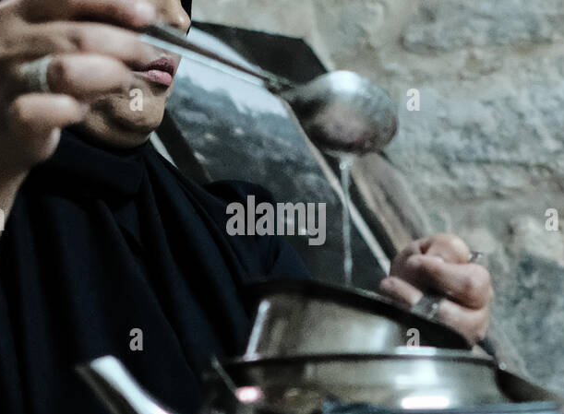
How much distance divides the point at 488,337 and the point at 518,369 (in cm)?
5

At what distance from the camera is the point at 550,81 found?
155 cm

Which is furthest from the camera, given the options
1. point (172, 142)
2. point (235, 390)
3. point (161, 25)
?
point (172, 142)

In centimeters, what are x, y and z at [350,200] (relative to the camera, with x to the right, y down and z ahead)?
(9, -1, 156)

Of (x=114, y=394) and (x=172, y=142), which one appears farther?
(x=172, y=142)

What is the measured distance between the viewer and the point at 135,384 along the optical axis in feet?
1.96

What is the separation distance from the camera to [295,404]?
0.54m

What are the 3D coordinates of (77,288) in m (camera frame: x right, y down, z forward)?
(-0.17, 0.07, 0.97)

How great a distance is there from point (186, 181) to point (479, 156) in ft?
1.69

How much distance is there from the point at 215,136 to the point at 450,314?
68cm

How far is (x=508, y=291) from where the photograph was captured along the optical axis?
5.04 feet

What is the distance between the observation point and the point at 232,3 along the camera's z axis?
1626mm

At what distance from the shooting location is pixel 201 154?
1.49 metres

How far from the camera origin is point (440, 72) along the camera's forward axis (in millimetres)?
1627

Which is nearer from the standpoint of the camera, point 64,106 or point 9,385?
point 64,106

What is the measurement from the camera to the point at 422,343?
609mm

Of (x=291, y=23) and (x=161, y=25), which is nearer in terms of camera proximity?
(x=161, y=25)

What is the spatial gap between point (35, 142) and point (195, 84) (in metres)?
0.88

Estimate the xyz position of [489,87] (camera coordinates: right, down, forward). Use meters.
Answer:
(0.28, -0.16, 1.59)

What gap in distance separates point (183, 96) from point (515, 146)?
440 mm

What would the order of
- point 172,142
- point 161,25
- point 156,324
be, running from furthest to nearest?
point 172,142
point 156,324
point 161,25

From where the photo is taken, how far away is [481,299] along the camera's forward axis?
2.94 feet

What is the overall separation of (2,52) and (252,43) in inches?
39.5
